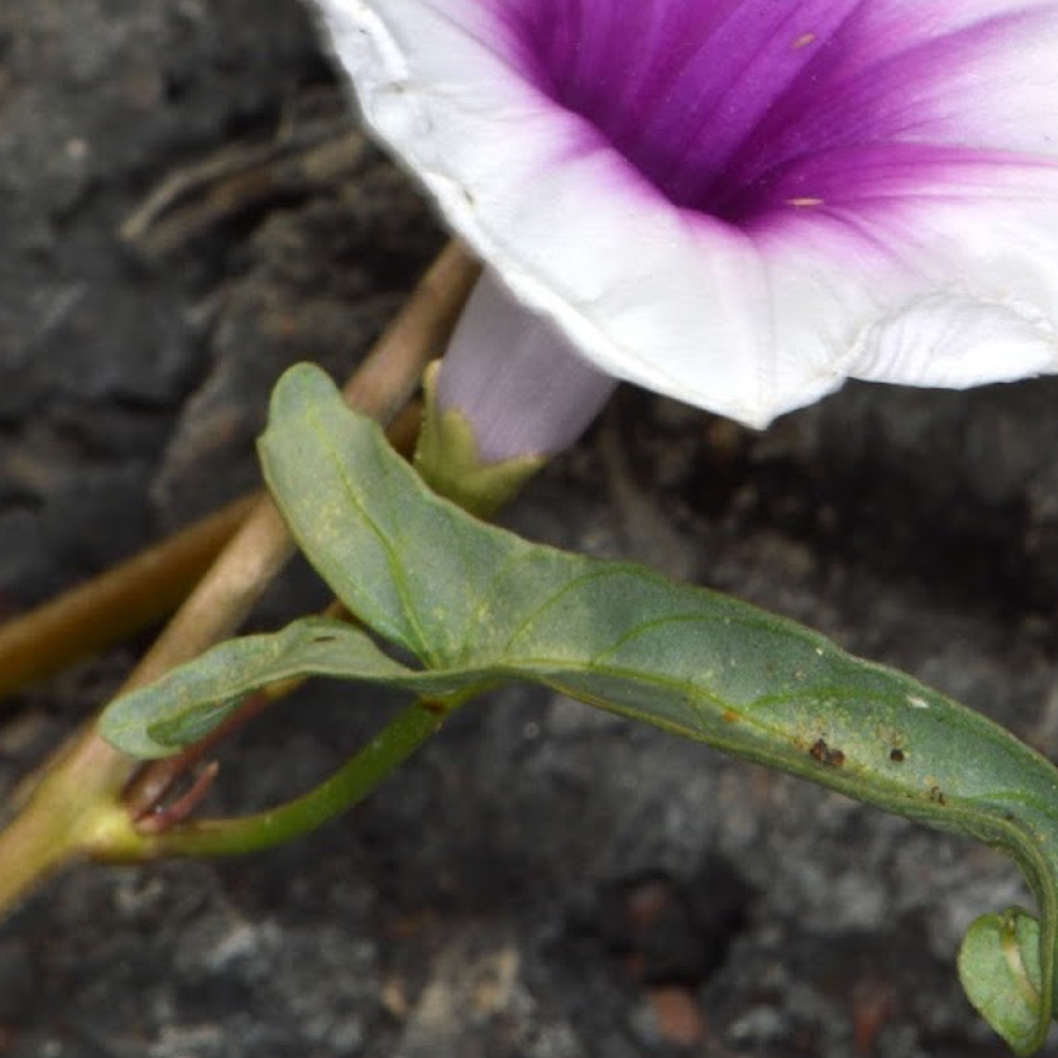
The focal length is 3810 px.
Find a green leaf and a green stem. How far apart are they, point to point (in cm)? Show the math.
Green leaf: pixel (669, 688), depth: about 16.1 cm
Green stem: pixel (281, 816), depth: about 17.4 cm
Difference across the image: about 2.0 cm
Depth difference = 17.4 - 16.1 = 1.3 cm
Distance = sqrt(difference across the image^2 + depth difference^2) = sqrt(2.0^2 + 1.3^2) = 2.4 cm
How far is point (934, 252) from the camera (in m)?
0.154
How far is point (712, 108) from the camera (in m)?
0.172
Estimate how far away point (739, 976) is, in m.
0.206
